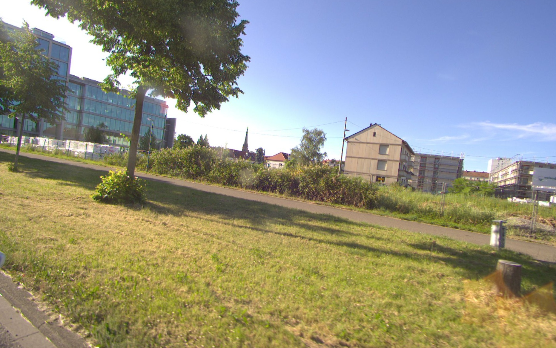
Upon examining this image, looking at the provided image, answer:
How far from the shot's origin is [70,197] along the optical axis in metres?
9.31

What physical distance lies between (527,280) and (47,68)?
19.4m

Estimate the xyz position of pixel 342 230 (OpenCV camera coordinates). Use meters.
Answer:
(1.97, 1.66, 8.94)

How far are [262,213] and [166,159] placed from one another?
16997mm

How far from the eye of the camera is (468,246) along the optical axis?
818 cm

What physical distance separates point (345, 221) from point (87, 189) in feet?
33.4

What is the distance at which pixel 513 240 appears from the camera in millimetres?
11300

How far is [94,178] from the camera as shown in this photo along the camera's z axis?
52.3 feet

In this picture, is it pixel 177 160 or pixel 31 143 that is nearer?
pixel 177 160

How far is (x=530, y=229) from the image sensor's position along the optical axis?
12.7 m

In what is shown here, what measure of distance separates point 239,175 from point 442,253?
48.9 feet

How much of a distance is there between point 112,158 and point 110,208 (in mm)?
25317

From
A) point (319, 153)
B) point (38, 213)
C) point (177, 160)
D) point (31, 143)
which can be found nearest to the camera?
point (38, 213)

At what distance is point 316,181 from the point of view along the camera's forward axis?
1748 centimetres

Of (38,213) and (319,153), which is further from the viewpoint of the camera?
(319,153)

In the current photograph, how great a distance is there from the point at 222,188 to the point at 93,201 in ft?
35.4

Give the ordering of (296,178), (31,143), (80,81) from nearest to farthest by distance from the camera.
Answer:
1. (296,178)
2. (31,143)
3. (80,81)

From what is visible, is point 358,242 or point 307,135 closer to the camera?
point 358,242

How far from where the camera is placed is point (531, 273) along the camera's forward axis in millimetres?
5848

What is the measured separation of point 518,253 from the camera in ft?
26.8

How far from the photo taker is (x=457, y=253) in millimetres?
7107

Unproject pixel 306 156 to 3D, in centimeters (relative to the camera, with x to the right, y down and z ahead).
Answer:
(619, -370, 6422)

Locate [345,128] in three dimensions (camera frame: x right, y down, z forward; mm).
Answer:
(8121, -5272, 35517)
